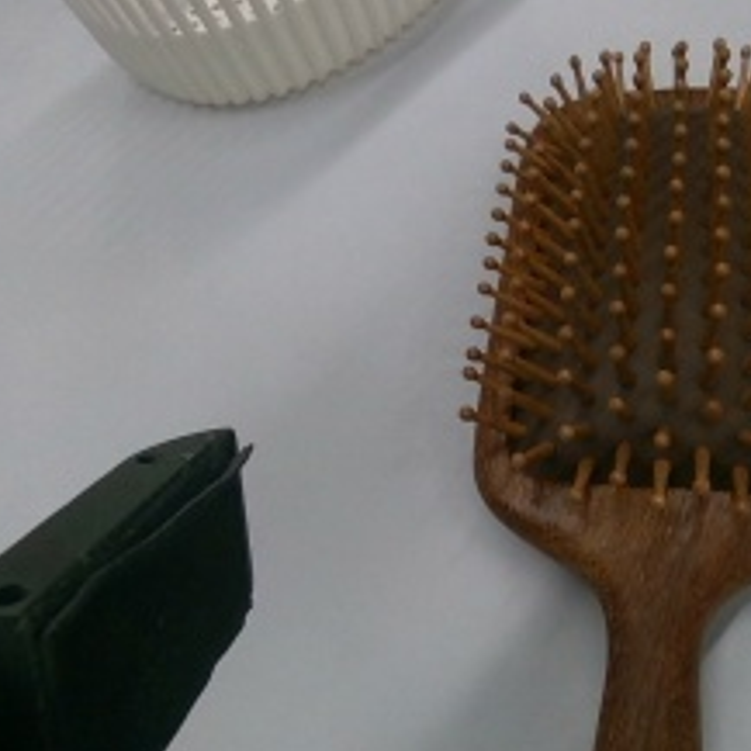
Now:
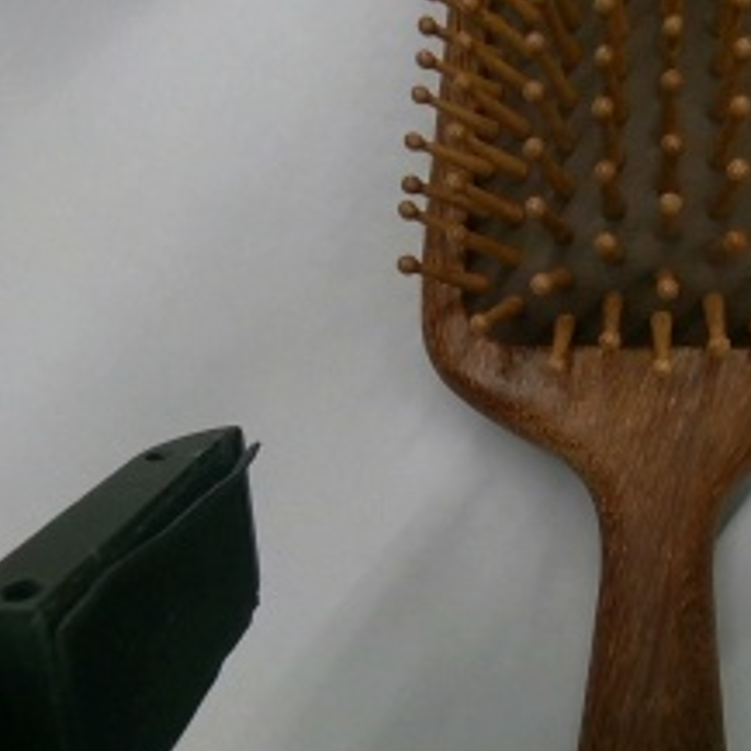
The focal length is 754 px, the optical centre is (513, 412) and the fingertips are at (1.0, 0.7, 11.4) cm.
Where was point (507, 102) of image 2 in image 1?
[549, 297]
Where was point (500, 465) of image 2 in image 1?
[527, 582]
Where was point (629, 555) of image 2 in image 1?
[629, 654]
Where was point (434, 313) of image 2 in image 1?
[483, 452]
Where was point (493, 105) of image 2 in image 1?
[538, 299]
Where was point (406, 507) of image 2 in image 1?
[448, 611]
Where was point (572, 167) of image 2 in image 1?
[595, 347]
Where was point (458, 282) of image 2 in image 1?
[504, 428]
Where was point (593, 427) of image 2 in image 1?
[605, 548]
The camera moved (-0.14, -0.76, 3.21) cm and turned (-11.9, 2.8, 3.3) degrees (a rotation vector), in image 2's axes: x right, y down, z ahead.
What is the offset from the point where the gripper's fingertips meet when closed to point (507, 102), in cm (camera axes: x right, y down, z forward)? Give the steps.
Match in image 1: (549, 297)
Lens distortion: small, but the parallax is too slight for a reliable depth
Depth ≈ 11.5 cm
Right of the camera = (x - centre x) × depth / focal length = (507 - 513) × 11.5 / 754 = -0.1 cm
Down from the camera = (y - centre y) × depth / focal length = (102 - 412) × 11.5 / 754 = -4.7 cm
From the fingertips = (right, down, depth) - fingertips = (-0.1, -4.7, 11.5) - (1.0, 0.7, 11.4) = (-1.1, -5.4, 0.1) cm
Between the fingers? no
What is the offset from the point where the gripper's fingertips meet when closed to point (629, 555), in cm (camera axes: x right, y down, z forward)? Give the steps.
Match in image 1: (629, 654)
Lens distortion: small
Without the rotation = (629, 654) rotated by (11.9, -2.8, -3.3) degrees = (596, 483)
Parallax in y = 483 - 555 = -72 px
Pixels from centre = 483 - 412 = 71 px
Depth = (focal length × move down - pixels from centre × move ahead) / parallax = (754 × (-0.76) - 71 × 3.21) / (-72) = (-573.04 - 227.91) / (-72) = -800.95 / (-72) = 11.1 cm
Right of the camera = (x - centre x) × depth / focal length = (629 - 513) × 11.1 / 754 = 1.7 cm
Down from the camera = (y - centre y) × depth / focal length = (555 - 412) × 11.1 / 754 = 2.1 cm
From the fingertips = (right, down, depth) - fingertips = (1.7, 2.1, 11.1) - (1.0, 0.7, 11.4) = (0.7, 1.4, -0.3) cm
Between the fingers? maybe
